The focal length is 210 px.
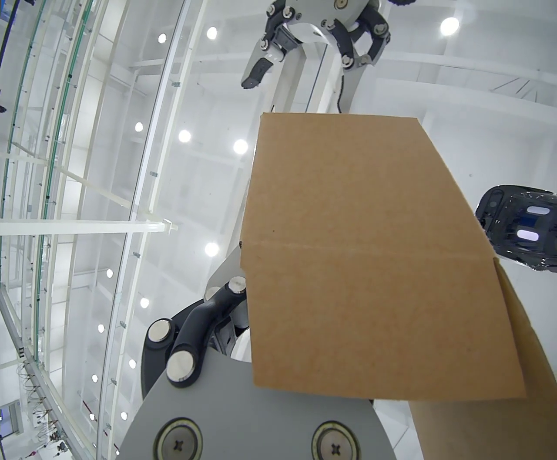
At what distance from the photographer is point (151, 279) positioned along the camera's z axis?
4.308m

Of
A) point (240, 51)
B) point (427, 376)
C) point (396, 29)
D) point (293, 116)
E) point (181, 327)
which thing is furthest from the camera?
point (240, 51)

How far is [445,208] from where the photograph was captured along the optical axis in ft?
0.215

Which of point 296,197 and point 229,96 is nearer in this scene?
point 296,197

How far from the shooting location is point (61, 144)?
3560 mm

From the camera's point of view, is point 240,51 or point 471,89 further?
point 240,51

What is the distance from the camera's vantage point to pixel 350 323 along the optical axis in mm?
53

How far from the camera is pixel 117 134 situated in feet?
13.099

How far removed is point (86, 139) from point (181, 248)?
2.720 metres

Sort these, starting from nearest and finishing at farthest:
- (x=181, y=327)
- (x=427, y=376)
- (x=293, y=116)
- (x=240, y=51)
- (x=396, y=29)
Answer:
(x=427, y=376), (x=181, y=327), (x=293, y=116), (x=396, y=29), (x=240, y=51)

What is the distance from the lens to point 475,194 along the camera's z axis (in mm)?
2223

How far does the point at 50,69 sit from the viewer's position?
342.9 cm

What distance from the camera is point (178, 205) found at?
408.5 centimetres

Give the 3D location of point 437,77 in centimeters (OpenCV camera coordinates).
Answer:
(215.7, -183.9, 242.3)

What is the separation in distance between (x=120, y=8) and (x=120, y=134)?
2290 mm

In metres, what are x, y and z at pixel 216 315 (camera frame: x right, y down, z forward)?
(-0.019, 0.035, 0.076)

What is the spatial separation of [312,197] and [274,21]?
7.66 inches

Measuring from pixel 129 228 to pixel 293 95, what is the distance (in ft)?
11.284

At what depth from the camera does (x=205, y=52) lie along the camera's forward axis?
3650 mm

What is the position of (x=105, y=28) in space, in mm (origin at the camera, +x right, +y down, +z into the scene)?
(-2947, -3488, 3402)

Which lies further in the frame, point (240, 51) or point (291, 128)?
point (240, 51)

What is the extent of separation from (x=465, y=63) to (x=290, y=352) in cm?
380.5

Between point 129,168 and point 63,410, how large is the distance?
511.6 cm
